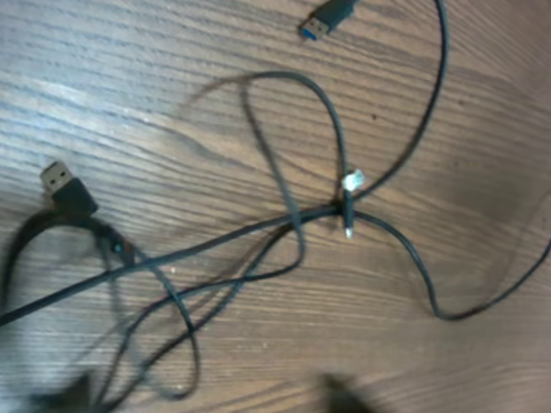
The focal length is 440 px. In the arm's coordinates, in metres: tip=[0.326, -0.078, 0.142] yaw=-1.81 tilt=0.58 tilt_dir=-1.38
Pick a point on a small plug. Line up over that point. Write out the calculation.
Small plug: at (76, 205)
Spot straight below the gripper: (63, 245)
Error right in the image ~ 0.007 m
Error up in the image ~ 0.020 m
Image right, in the arm's axes = (cos(yaw), sin(yaw)) = (cos(-1.81), sin(-1.81)) = (-0.237, -0.972)
Image up, in the arm's axes = (-sin(yaw), cos(yaw)) = (0.972, -0.237)
Move = error right * image right + error up * image up = 0.007 * (-0.237, -0.972) + 0.020 * (0.972, -0.237) = (0.018, -0.012) m
Goal = tip + move = (0.326, -0.078) + (0.018, -0.012) = (0.344, -0.090) m
Length of the move = sqrt(0.018**2 + (-0.012)**2) = 0.022 m
Lined up to begin with (within 0.02 m)? 0.022 >= 0.02, so no
